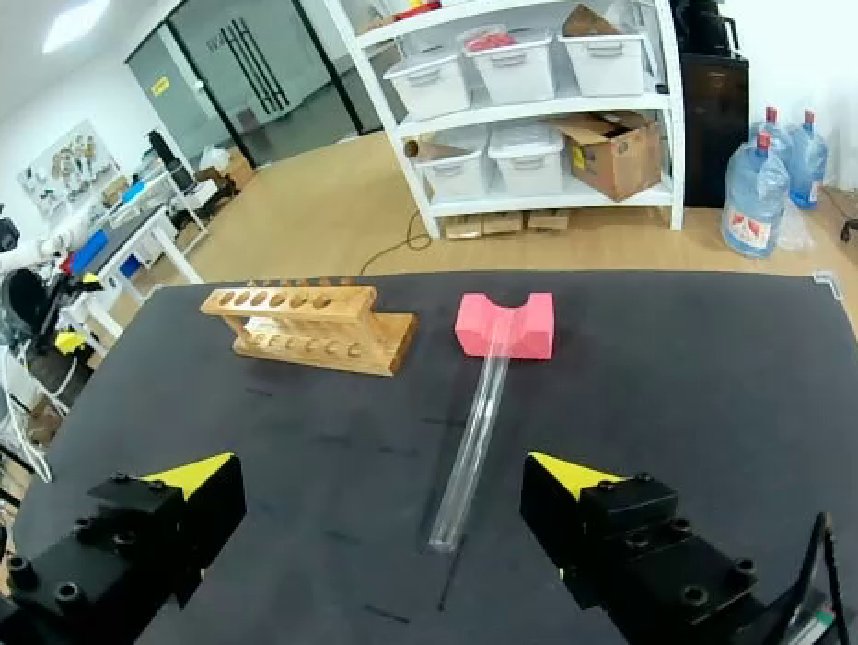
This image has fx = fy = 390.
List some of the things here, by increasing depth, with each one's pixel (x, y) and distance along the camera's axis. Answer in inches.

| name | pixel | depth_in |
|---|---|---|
| pink foam block | [529, 328] | 11.8 |
| wooden test tube rack | [330, 327] | 16.0 |
| white plastic storage bin | [604, 65] | 36.5 |
| white plastic storage bin | [520, 72] | 42.6 |
| white metal shelf | [568, 100] | 43.0 |
| cardboard box | [617, 153] | 44.9 |
| white plastic storage bin | [429, 85] | 49.0 |
| white plastic storage bin | [527, 157] | 52.9 |
| white metal shelf | [577, 194] | 54.6 |
| white plastic storage bin | [464, 175] | 60.4 |
| cardboard box | [536, 220] | 61.7 |
| cardboard box | [499, 222] | 64.8 |

